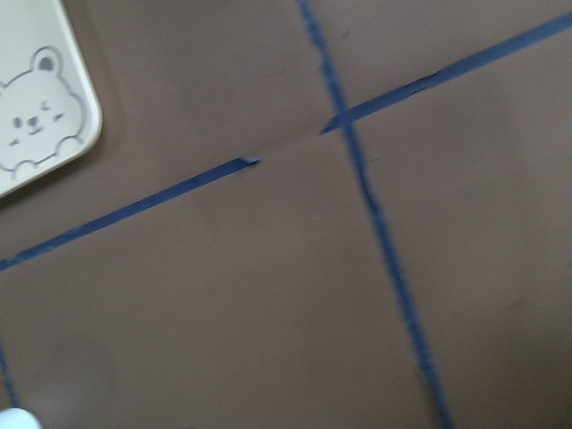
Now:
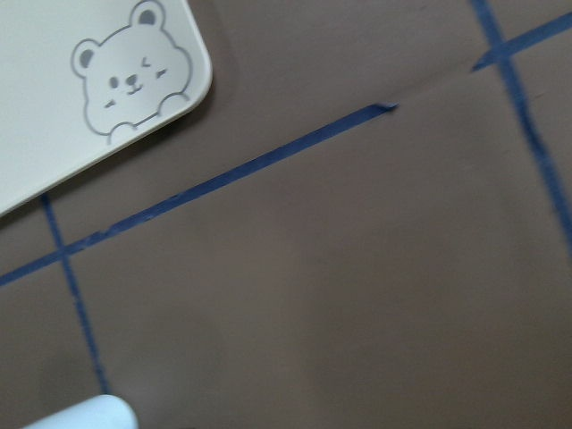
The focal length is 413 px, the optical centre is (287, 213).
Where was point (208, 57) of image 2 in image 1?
[98, 106]
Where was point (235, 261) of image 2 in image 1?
[123, 291]
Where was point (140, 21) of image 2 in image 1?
[40, 67]
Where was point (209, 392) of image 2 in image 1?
[102, 406]
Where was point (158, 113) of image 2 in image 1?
[56, 154]
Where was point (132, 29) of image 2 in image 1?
[33, 74]
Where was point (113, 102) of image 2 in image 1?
[17, 141]
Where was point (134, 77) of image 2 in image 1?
[35, 119]
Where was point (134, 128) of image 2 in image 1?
[35, 166]
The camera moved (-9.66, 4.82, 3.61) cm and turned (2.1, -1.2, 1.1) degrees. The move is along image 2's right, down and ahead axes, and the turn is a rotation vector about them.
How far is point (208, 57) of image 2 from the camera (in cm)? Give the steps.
In image 1: (98, 106)
Lens distortion: small
With the camera's turn undone = (98, 106) rotated by (-2.1, 1.2, -1.1) degrees = (108, 126)
Shift in x = 108 - 208 = -100 px
Pixels from centre = 108 - 287 = -179 px
Depth = (focal length · move right - pixels from centre · move ahead) / shift = (413 · (-9.66) - (-179) · 3.61) / (-100) = (-3989.58 - (-646.19)) / (-100) = -3343.39 / (-100) = 33.4 cm
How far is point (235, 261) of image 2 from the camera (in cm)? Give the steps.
In image 1: (123, 291)
Lens distortion: small
With the camera's turn undone = (123, 291) rotated by (-2.1, 1.2, -1.1) degrees = (133, 309)
Shift in x = 133 - 235 = -102 px
Pixels from centre = 133 - 287 = -154 px
Depth = (focal length · move right - pixels from centre · move ahead) / shift = (413 · (-9.66) - (-154) · 3.61) / (-102) = (-3989.58 - (-555.94)) / (-102) = -3433.64 / (-102) = 33.7 cm
